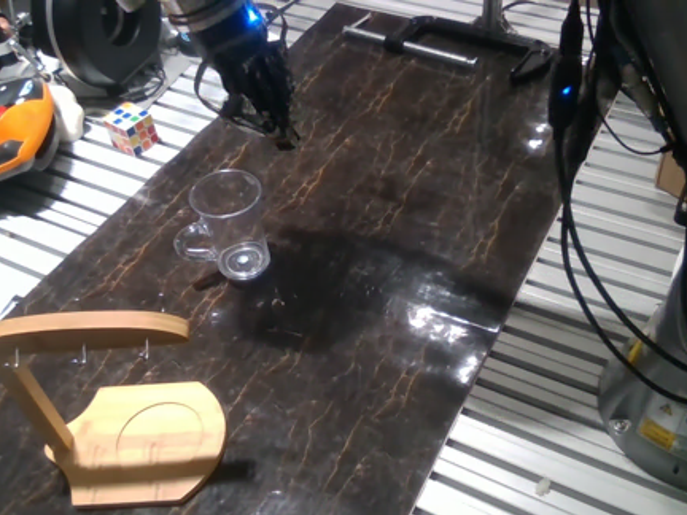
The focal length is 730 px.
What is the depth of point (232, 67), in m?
0.729
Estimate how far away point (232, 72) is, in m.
0.735
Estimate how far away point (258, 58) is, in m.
0.767
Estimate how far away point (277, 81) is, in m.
0.789
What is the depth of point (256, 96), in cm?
76.8
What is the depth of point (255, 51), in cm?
72.7
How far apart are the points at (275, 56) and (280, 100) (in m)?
0.049
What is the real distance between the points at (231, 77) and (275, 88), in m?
0.066
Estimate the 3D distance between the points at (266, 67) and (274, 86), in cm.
2.4
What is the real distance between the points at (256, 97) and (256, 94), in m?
0.003
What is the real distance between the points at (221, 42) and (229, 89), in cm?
5.3
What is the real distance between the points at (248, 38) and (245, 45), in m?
0.007
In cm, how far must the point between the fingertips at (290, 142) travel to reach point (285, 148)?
1.8
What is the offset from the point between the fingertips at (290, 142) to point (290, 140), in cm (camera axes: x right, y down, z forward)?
0.2, 0.2, -1.8
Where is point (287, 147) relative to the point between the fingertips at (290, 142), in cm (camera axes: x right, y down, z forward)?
-0.2, 0.9, -1.7
